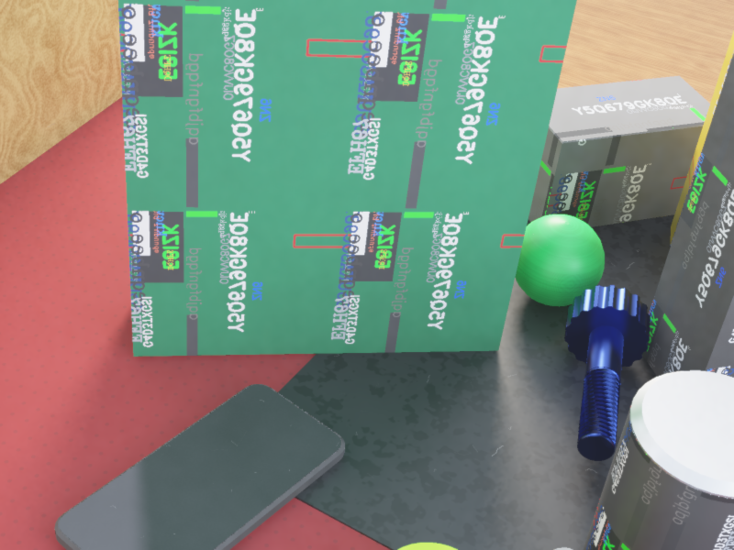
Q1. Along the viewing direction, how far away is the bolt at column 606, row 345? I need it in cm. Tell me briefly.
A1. Close to 64.1 centimetres.

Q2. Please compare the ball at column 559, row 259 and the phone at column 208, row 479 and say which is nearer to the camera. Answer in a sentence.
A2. The phone is closer.

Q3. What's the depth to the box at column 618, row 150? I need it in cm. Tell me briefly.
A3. Somewhere near 75.1 centimetres.

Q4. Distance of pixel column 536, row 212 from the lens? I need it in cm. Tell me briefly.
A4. Estimated at 77.6 centimetres.

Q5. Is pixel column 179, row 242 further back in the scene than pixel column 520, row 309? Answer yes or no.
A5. No

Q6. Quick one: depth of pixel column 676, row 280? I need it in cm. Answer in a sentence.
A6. I'd say 64.2 centimetres.

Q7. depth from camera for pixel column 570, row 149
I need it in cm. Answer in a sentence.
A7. Pixel column 570, row 149 sits about 73.6 centimetres away.

